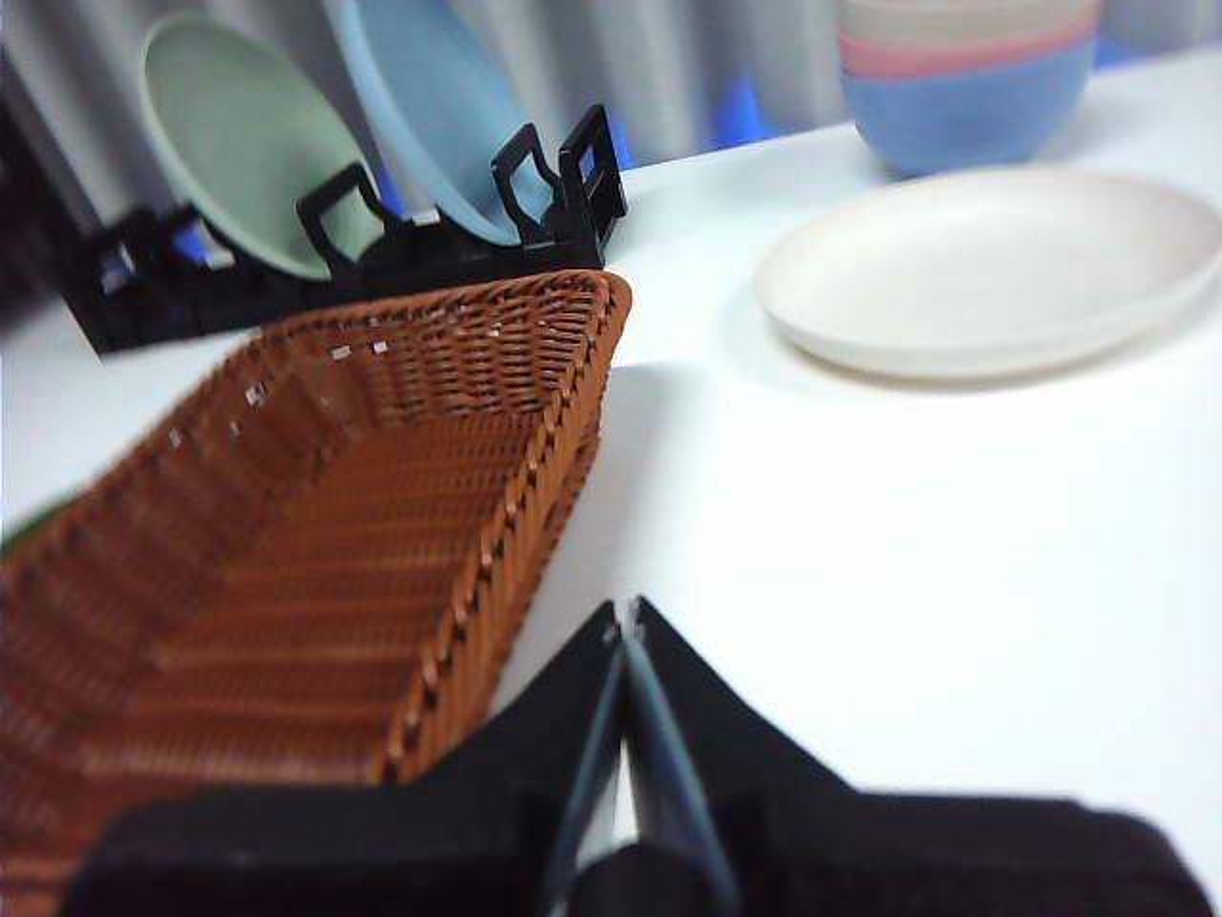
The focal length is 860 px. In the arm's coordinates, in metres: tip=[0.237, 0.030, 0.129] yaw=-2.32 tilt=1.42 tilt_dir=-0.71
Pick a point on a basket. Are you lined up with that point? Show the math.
Basket: at (287, 597)
Where the gripper would land if lowered vertically: below the picture
Offset right in the picture ≈ -0.157 m
Offset up in the picture ≈ 0.166 m
Picture right, in the arm's axes = (cos(yaw), sin(yaw)) = (cos(-2.32), sin(-2.32)) = (-0.681, -0.732)
Picture up, in the arm's axes = (-sin(yaw), cos(yaw)) = (0.732, -0.681)
Move = offset right × picture right + offset up × picture up = -0.157 × (-0.681, -0.732) + 0.166 × (0.732, -0.681) = (0.228, 0.002) m
Target = tip + move = (0.237, 0.030) + (0.228, 0.002) = (0.465, 0.032) m
Distance to move = √(0.228² + 0.002²) = 0.228 m
Lined up (within 0.02 m)? 0.228 ≥ 0.02, so no
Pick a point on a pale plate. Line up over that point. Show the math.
Pale plate: at (990, 272)
Where the gripper would land if lowered vertically: below the picture
Offset right in the picture ≈ 0.156 m
Offset up in the picture ≈ 0.309 m
Picture right, in the arm's axes = (cos(yaw), sin(yaw)) = (cos(-2.32), sin(-2.32)) = (-0.681, -0.732)
Picture up, in the arm's axes = (-sin(yaw), cos(yaw)) = (0.732, -0.681)
Move = offset right × picture right + offset up × picture up = 0.156 × (-0.681, -0.732) + 0.309 × (0.732, -0.681) = (0.120, -0.325) m
Target = tip + move = (0.237, 0.030) + (0.120, -0.325) = (0.357, -0.295) m
Distance to move = √(0.120² + (-0.325)²) = 0.346 m
Already lined up (within 0.02 m)? 0.346 ≥ 0.02, so no
